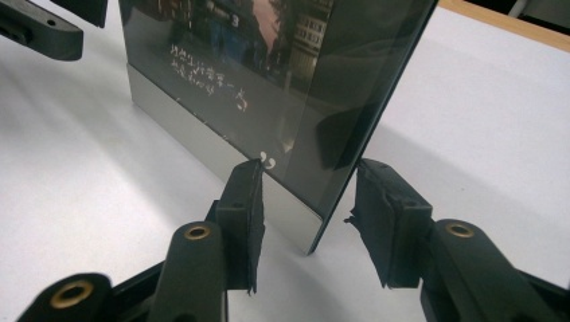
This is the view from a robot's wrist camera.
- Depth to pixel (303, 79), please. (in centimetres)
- Estimated at 9.9 centimetres.
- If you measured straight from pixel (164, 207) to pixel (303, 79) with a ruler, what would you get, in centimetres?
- The distance is about 10.2 centimetres.
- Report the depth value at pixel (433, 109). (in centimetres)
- About 21.5 centimetres from the camera.
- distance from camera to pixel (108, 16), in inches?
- It's 10.7 inches away.
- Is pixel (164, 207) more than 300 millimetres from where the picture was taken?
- No.
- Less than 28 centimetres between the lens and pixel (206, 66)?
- Yes.
